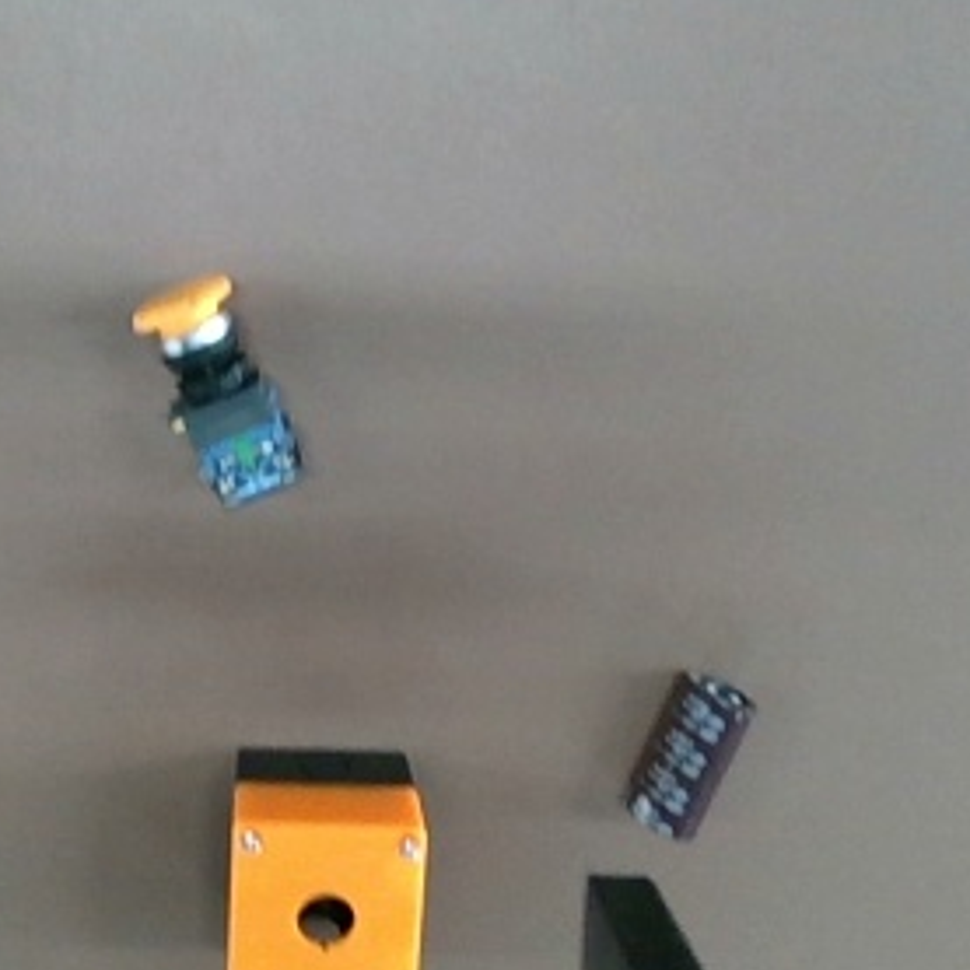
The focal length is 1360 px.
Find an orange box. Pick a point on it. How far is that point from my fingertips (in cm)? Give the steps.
Where the fingertips would meet: pixel (199, 908), depth ~ 16.4 cm
Orange box: pixel (330, 828), depth ~ 49.9 cm
Ahead = object depth - fingertip depth = 49.9 - 16.4 = 33.5 cm
Right of the fingertips ~ 2.6 cm
Down from the fingertips ~ 9.3 cm
Distance = sqrt(ahead**2 + right**2 + down**2) = sqrt(33.5**2 + 2.6**2 + 9.3**2) = 34.9 cm
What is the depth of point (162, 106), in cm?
49.7
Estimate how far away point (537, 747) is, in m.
0.56
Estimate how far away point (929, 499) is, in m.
0.54
